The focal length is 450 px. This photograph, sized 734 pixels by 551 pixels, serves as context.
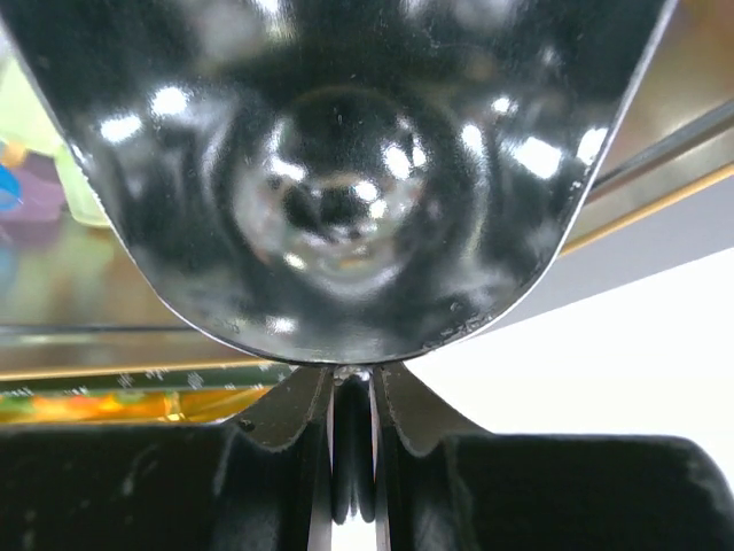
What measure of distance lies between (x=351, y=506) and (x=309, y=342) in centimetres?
3.7

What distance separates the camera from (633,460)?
3.2 cm

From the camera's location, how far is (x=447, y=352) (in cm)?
56.1

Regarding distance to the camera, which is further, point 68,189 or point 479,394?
point 479,394

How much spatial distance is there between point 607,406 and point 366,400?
1.351 feet

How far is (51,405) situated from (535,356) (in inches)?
17.28

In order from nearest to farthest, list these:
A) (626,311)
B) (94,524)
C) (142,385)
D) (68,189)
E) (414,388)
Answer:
(94,524) → (414,388) → (68,189) → (142,385) → (626,311)

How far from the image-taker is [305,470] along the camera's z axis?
64mm

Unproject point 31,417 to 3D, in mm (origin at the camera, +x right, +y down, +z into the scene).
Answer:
(-231, 95, 305)

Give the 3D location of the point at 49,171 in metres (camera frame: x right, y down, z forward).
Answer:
(-0.084, -0.029, 0.118)

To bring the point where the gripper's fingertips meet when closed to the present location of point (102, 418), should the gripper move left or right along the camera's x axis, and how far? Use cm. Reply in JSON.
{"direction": "left", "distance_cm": 19.7}

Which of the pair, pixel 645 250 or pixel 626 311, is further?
pixel 626 311

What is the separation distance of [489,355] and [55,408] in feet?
1.370

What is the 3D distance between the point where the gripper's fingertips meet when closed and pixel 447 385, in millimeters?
433

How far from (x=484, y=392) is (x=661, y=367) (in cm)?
18.3

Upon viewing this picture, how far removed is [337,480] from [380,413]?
0.082ft

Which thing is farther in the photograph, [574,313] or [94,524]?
[574,313]

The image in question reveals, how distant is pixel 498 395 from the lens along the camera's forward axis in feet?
1.663

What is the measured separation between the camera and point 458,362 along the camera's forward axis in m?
0.550

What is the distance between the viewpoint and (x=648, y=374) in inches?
16.03

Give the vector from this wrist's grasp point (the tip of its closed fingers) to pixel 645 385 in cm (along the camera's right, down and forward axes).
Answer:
(25.9, 7.7, 25.9)

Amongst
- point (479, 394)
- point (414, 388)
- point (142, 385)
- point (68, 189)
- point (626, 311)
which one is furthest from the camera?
point (479, 394)

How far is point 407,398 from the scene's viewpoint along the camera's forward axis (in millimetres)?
89

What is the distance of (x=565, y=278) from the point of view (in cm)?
36.2

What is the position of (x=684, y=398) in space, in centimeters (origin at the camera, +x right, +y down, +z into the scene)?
(27.6, 10.4, 38.6)

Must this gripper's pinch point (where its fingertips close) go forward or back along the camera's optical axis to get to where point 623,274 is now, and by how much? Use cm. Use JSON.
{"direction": "forward", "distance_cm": 23.9}

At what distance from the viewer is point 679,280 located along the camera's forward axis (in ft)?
1.312
